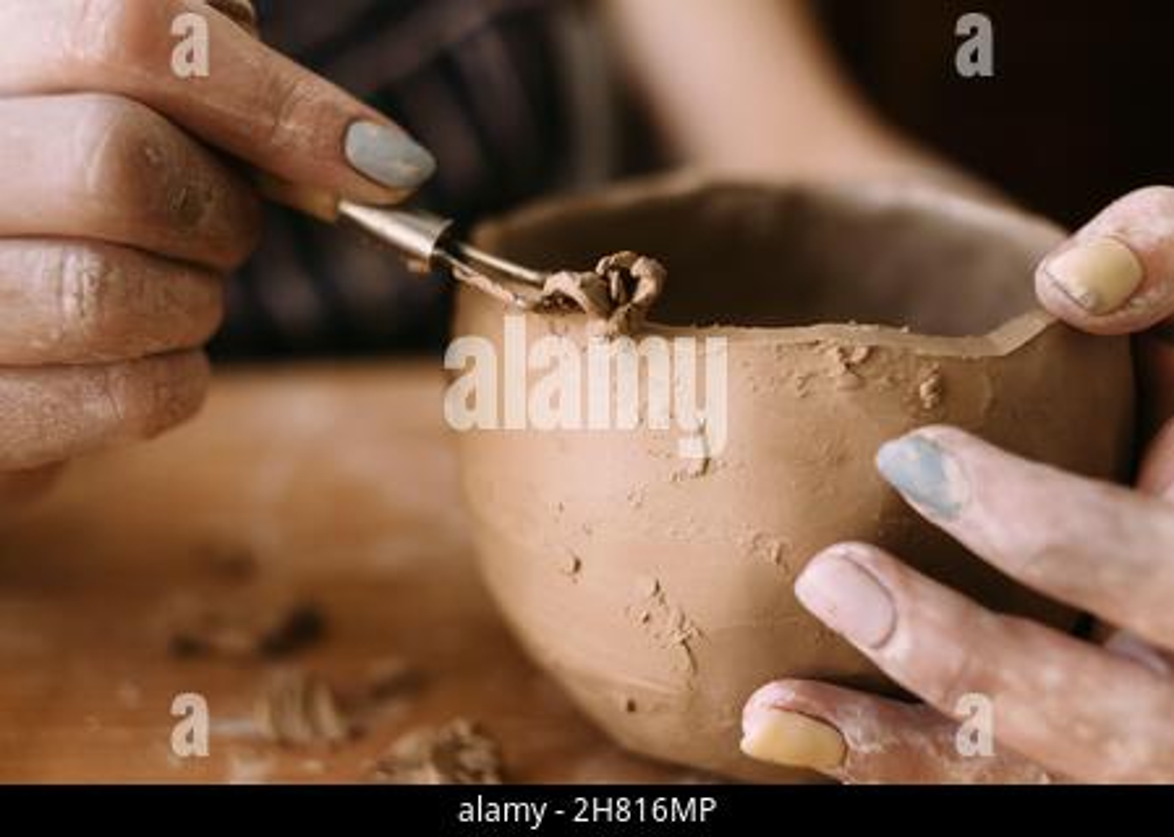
[INFO] the clay scrap on table at (241, 629) size along longest axis: 0.033 m
[INFO] the unfired clay bowl breadth: 0.116 m
[INFO] nearer item, the pottery carving tool at (419, 241) vs the clay scrap on table at (241, 629): The pottery carving tool
